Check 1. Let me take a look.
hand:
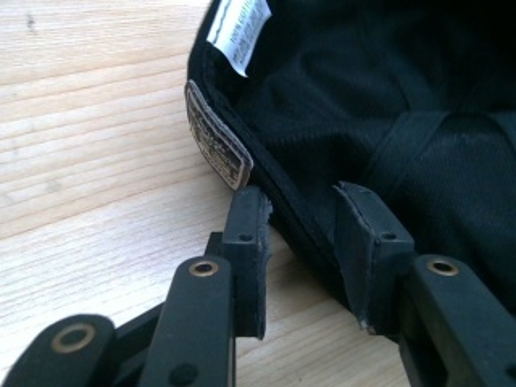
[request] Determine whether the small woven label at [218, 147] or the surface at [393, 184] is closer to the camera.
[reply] the small woven label at [218, 147]
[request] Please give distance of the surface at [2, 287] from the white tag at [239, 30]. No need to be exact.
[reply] 11 centimeters
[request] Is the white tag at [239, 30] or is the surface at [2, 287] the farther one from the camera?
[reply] the surface at [2, 287]
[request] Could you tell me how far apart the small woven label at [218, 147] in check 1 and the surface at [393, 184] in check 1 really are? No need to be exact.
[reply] 6 centimeters
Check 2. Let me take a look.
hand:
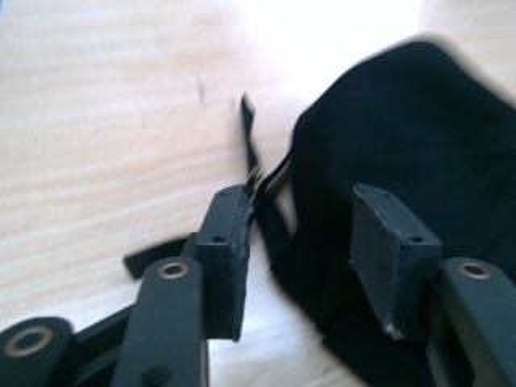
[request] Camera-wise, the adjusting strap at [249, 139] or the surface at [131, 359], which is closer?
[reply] the surface at [131, 359]
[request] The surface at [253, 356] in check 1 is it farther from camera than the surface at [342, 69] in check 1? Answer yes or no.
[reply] no
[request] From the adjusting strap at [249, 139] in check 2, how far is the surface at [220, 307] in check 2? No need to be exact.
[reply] 17 centimeters
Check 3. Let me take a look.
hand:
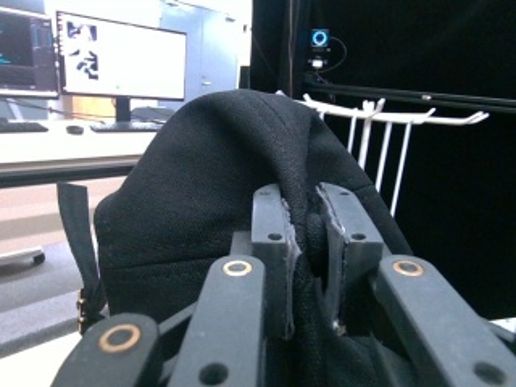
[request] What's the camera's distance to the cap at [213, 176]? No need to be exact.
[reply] 15 centimeters
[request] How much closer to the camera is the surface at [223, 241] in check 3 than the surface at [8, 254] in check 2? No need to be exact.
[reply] 4 centimeters
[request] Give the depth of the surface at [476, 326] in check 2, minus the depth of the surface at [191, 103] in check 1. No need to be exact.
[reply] -4 centimeters
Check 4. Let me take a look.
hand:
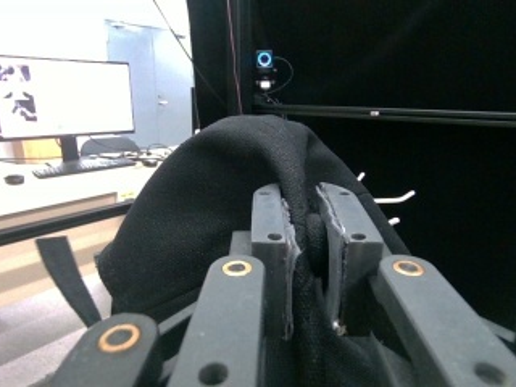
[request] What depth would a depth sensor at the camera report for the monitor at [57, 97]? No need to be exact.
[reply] 156 centimeters
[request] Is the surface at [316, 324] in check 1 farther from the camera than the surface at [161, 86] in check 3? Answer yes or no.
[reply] no
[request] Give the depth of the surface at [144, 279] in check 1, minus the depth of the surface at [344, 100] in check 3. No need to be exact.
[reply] -132 centimeters
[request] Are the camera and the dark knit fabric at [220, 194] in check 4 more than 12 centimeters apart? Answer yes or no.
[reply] yes
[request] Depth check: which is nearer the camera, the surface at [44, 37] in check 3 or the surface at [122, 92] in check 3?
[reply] the surface at [44, 37] in check 3
